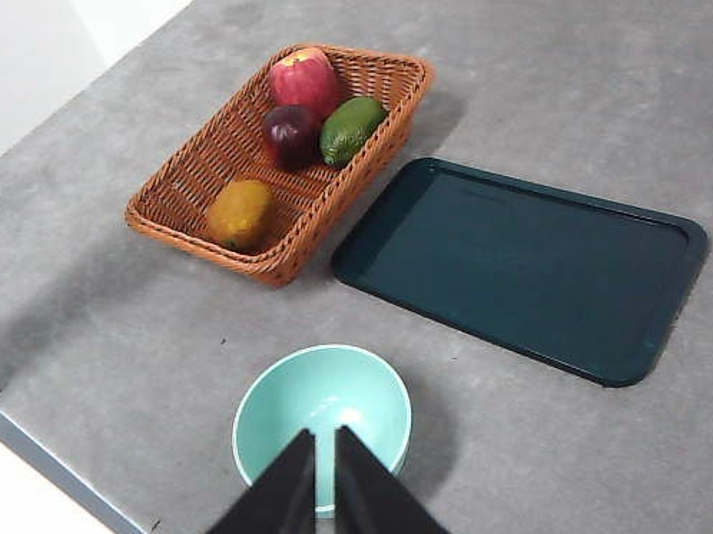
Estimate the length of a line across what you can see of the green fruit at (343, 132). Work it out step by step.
Physical size ≈ 7.2 cm
Edges: (322, 158), (372, 99)
Size in the image = √((372 − 322)² + (158 − 99)²) = 77 px
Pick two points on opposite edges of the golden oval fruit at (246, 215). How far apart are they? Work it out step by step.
Physical size ≈ 5.5 cm
Edges: (213, 201), (267, 225)
Size in the image = √((267 − 213)² + (225 − 201)²) = 59 px
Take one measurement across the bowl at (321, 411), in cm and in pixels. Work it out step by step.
Physical size ≈ 11.9 cm
Edges: (248, 390), (403, 462)
Size in the image = √((403 − 248)² + (462 − 390)²) = 171 px
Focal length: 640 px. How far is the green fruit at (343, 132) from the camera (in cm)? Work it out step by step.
Distance = focal length × physical size / size in the image = 640 × 7.2 / 77 = 59.8 cm
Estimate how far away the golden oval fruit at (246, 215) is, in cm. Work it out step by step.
Distance = focal length × physical size / size in the image = 640 × 5.5 / 59 = 59.7 cm
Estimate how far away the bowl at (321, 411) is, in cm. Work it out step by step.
Distance = focal length × physical size / size in the image = 640 × 11.9 / 171 = 44.5 cm
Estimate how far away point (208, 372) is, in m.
0.532
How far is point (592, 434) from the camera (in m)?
0.425
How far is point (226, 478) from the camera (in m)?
0.468
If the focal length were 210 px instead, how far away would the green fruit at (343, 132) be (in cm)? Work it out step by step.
Distance = focal length × physical size / size in the image = 210 × 7.2 / 77 = 19.6 cm
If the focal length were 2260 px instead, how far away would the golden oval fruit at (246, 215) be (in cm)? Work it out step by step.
Distance = focal length × physical size / size in the image = 2260 × 5.5 / 59 = 210.7 cm
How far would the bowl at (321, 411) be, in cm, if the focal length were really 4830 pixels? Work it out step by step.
Distance = focal length × physical size / size in the image = 4830 × 11.9 / 171 = 336.1 cm
